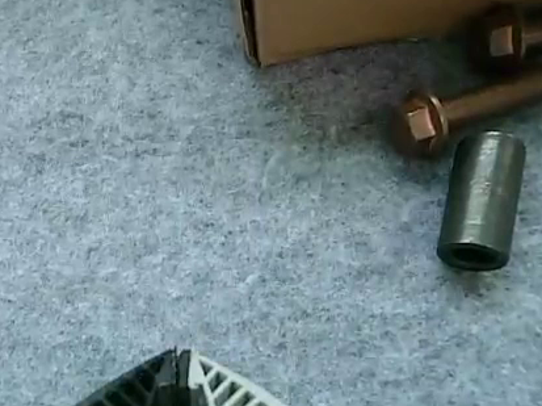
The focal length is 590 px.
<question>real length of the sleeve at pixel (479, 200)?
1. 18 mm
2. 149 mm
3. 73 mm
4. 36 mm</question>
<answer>4</answer>
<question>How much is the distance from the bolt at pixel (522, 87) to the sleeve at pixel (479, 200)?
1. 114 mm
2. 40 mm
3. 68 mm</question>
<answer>2</answer>
